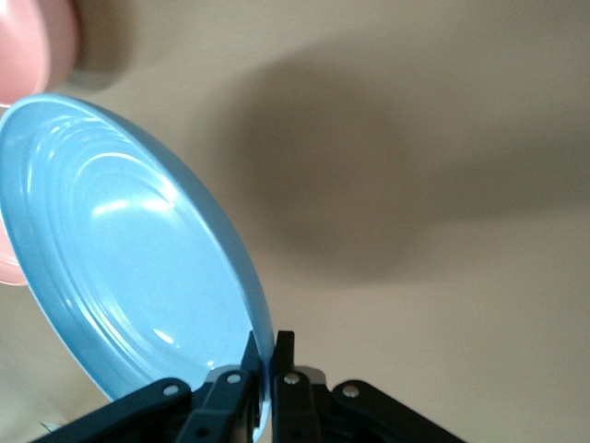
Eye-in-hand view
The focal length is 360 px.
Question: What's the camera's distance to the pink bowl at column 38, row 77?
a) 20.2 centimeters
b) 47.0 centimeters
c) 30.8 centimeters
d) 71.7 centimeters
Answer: c) 30.8 centimeters

